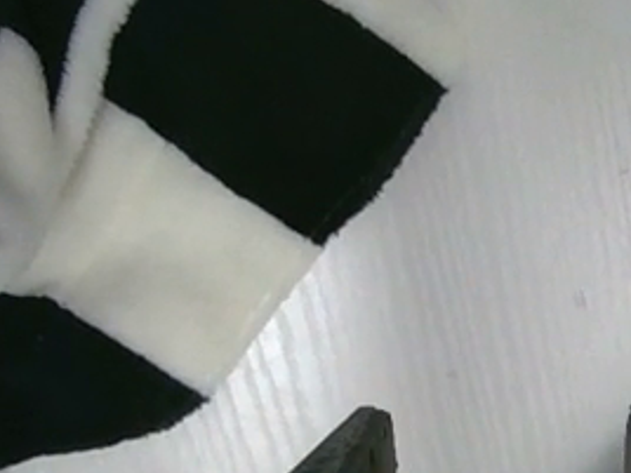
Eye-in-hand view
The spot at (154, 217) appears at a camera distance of 279 millimetres.
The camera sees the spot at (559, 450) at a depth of 297 millimetres.
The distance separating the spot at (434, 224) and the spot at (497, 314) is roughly 32 millimetres.
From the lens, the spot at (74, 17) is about 258 millimetres away.
